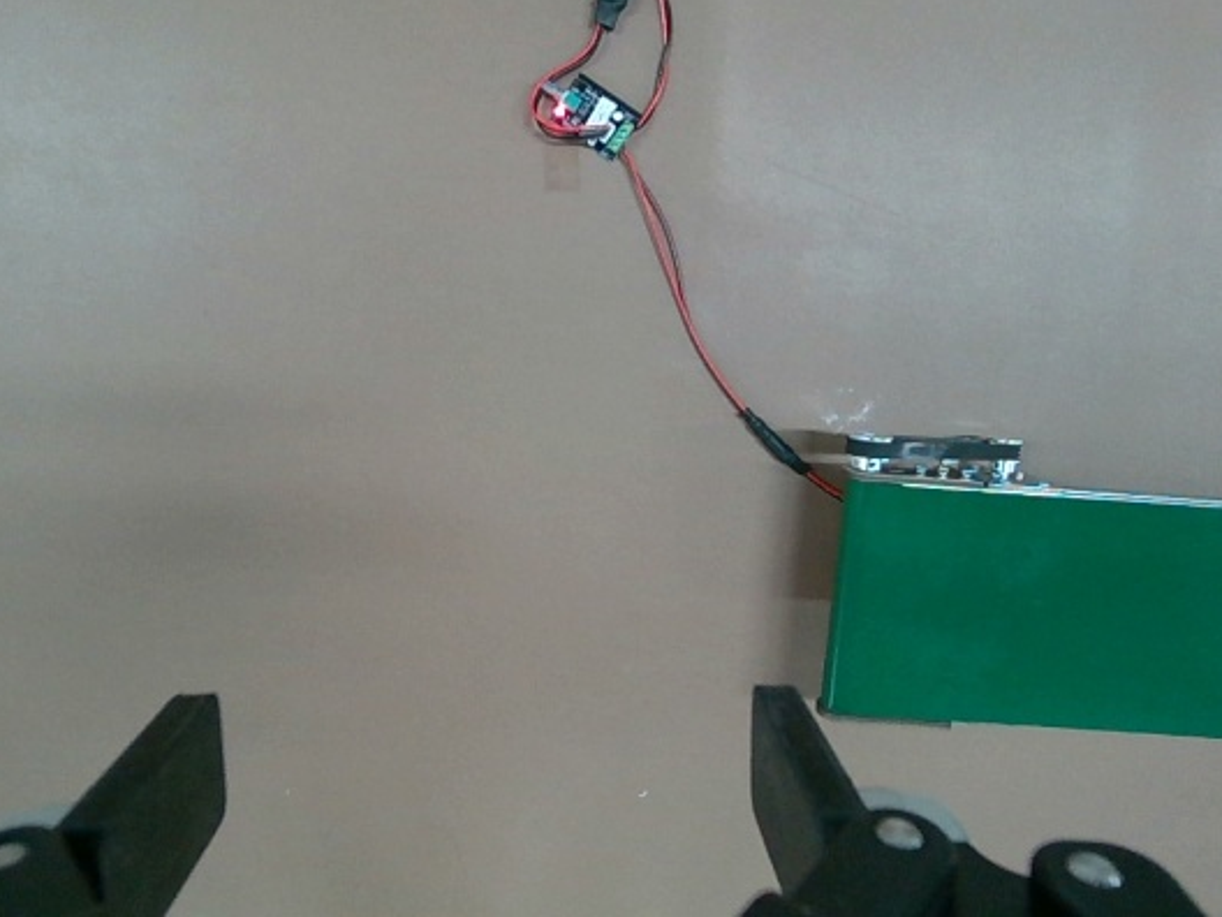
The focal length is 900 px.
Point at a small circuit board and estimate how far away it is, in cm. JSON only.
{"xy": [591, 107], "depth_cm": 57.2}
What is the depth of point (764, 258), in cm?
59.5
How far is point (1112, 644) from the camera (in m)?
0.551
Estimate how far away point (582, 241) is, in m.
0.592
